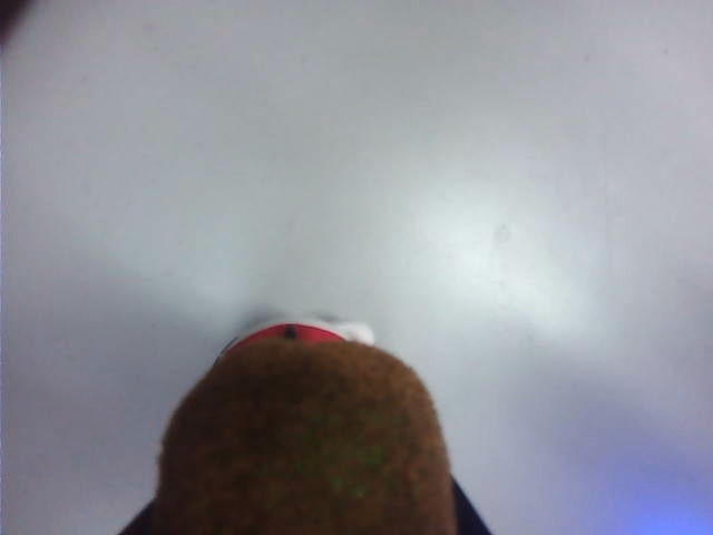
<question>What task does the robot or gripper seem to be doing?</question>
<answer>It seems to be holding or moving a fuzzy brown item above a pale surface.</answer>
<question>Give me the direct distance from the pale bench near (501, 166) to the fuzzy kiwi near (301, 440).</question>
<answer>~16.1 cm</answer>
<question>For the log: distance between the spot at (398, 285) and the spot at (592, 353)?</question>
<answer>Close to 8.3 cm.</answer>
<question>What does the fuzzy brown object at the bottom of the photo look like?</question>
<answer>It looks like a kiwi fruit.</answer>
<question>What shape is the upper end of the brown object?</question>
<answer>Its upper end is rounded, like a blunt dome.</answer>
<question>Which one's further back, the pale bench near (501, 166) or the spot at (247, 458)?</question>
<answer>the pale bench near (501, 166)</answer>
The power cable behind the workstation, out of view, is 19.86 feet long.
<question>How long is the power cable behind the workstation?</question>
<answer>The power cable is 19.86 feet long.</answer>
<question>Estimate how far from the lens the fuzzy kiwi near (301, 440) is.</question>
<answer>Its depth is about 6.7 cm.</answer>
